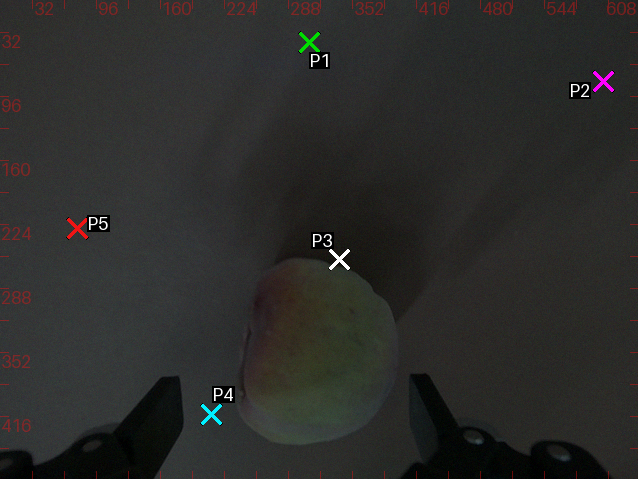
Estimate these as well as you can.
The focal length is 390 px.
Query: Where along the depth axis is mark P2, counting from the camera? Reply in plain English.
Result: In this image, the depth of mark P2 is roughly 16.0cm.
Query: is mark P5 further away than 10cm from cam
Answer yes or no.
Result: yes
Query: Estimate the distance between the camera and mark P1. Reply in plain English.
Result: Mark P1 appears at a camera distance of 15.5cm.
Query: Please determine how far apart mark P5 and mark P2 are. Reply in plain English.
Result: In the real scene, mark P5 and mark P2 are separated by 24.8cm, point to point.
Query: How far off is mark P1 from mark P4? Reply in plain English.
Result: As the crow flies, mark P4 to mark P1 is 21.2cm.
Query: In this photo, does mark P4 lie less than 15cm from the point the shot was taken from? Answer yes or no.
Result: no
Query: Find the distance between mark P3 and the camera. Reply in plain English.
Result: The depth at mark P3 is 19.4cm.
